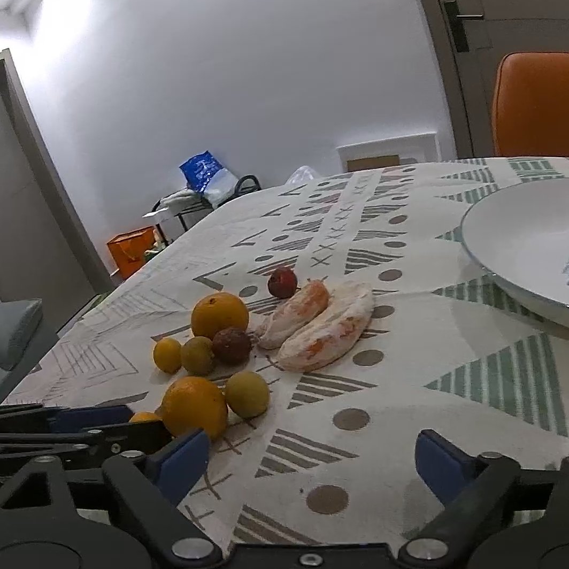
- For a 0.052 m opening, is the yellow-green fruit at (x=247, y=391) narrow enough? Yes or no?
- Yes
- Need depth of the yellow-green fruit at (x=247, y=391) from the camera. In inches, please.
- 8.5 in
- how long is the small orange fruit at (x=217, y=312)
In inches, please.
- 1.6 in
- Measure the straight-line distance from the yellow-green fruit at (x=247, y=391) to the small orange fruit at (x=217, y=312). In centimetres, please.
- 8.3 cm
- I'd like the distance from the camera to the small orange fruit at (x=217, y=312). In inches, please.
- 10.9 in
